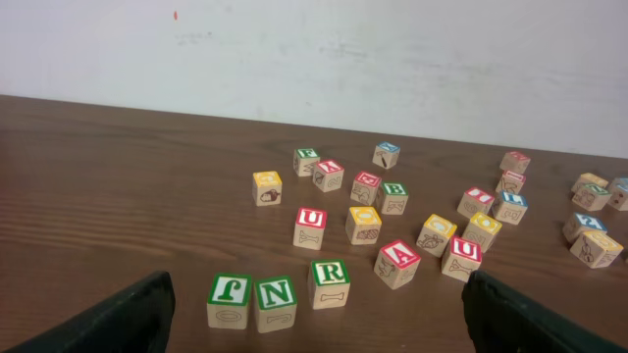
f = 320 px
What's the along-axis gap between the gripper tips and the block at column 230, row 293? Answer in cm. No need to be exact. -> 11
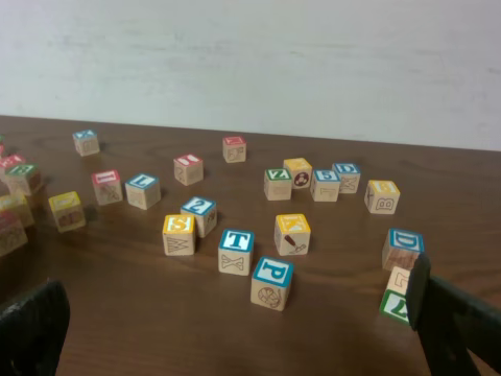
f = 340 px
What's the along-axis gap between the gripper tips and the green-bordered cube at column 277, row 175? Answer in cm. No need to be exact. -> 32
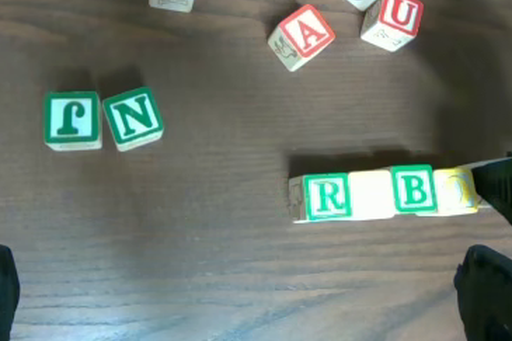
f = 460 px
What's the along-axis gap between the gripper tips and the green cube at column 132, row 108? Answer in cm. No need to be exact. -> 17
